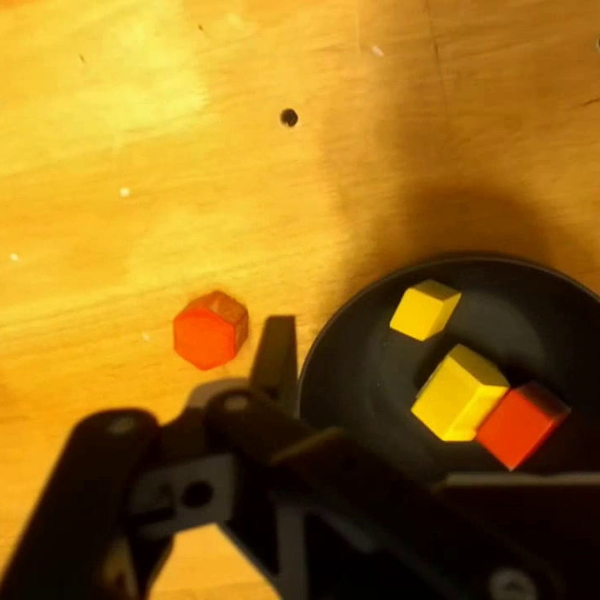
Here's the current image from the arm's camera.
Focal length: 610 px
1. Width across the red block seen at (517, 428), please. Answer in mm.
about 30 millimetres
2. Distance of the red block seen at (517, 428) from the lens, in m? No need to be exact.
about 0.32 metres
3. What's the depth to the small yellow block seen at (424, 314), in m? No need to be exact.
about 0.31 metres
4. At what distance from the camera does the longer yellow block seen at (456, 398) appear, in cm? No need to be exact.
about 32 centimetres
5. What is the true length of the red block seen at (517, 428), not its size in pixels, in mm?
about 46 millimetres
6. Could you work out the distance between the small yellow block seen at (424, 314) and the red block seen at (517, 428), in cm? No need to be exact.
about 8 centimetres
